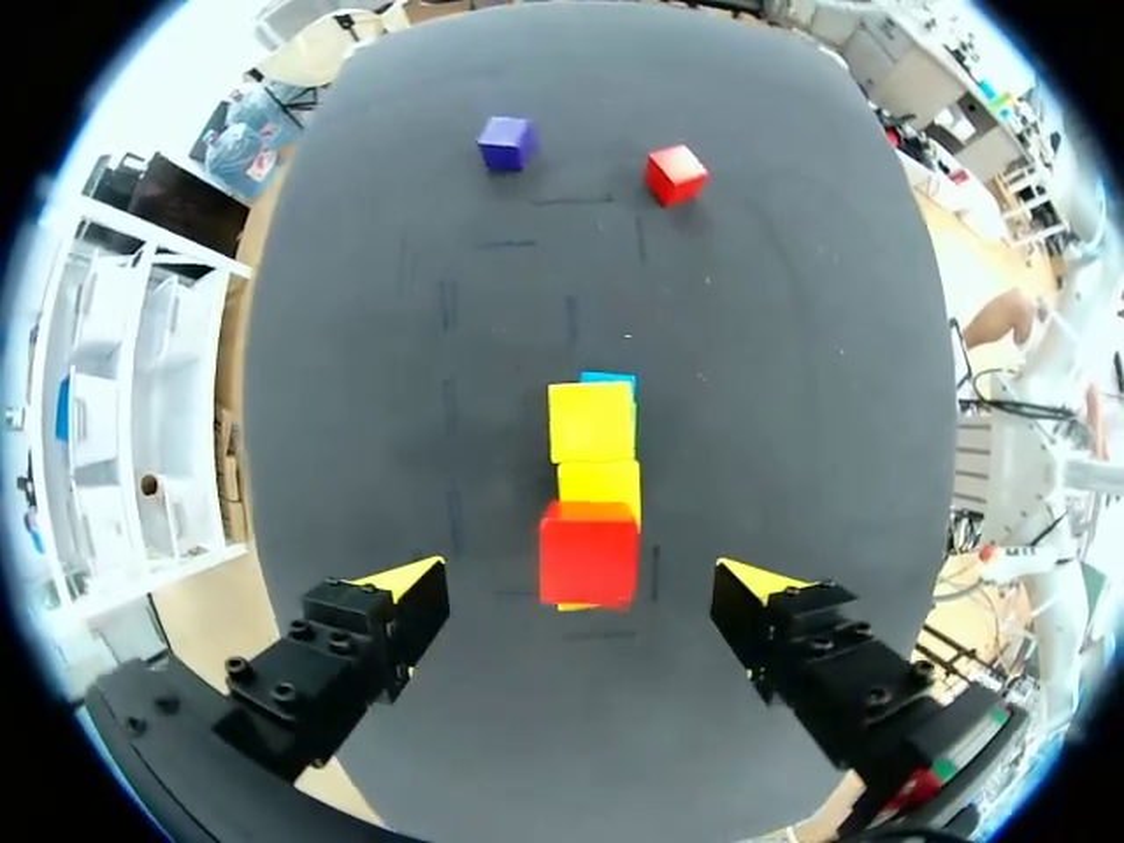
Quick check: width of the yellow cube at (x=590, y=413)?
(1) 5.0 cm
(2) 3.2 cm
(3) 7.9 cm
2
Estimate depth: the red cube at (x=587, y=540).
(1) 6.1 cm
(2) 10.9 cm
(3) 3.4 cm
2
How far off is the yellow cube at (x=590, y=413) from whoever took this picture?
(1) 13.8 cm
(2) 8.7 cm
1
